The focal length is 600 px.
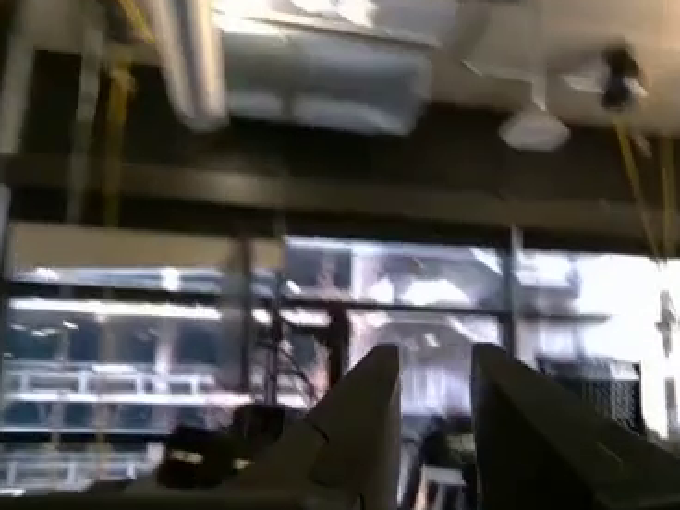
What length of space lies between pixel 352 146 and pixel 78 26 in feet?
5.746

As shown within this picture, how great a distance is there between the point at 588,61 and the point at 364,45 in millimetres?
1401

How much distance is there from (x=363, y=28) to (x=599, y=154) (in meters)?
2.279

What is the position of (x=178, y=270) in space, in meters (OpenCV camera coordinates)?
(-1.038, 0.104, 3.983)

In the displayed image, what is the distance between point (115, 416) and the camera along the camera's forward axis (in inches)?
149.32

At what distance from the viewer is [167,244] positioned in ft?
13.060

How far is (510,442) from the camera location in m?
0.081

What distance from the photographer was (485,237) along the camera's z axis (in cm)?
422.0

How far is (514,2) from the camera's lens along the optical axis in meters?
3.017

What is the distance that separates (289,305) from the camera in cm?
408.9

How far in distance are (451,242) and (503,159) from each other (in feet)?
2.316

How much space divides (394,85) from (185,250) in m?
1.710

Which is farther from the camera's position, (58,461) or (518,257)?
(518,257)

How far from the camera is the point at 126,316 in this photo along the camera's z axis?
393.4 cm

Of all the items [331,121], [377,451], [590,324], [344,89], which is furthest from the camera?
[590,324]

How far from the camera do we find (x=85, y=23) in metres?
3.453

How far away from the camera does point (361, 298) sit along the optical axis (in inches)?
162.51

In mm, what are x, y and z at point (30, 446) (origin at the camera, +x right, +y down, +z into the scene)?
(-1848, 1150, 3709)

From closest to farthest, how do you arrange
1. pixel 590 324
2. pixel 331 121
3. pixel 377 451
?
pixel 377 451 < pixel 331 121 < pixel 590 324

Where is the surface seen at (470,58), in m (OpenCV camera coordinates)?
(0.769, -1.151, 3.486)

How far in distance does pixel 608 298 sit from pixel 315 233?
2.184 meters

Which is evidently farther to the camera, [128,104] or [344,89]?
[128,104]
